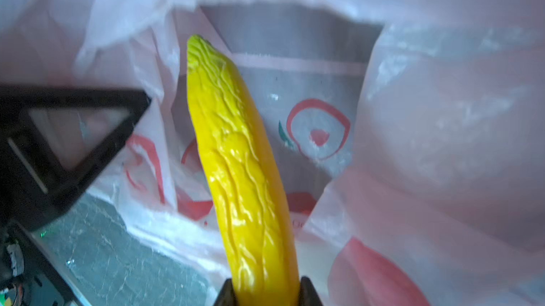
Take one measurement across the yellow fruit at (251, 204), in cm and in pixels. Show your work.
Physical span ≈ 2.3 cm
Opposite edges: (216, 211), (285, 199)
Span in pixels = √((285 - 216)² + (211 - 199)²) = 70 px
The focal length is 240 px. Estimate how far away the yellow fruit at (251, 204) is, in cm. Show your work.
Depth = focal length · physical span / span in pixels = 240 · 2.3 / 70 = 7.9 cm
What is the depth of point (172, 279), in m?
0.25
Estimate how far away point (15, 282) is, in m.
0.29
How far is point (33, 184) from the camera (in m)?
0.11
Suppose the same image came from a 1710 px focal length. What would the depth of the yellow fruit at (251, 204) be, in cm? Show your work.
Depth = focal length · physical span / span in pixels = 1710 · 2.3 / 70 = 56.2 cm
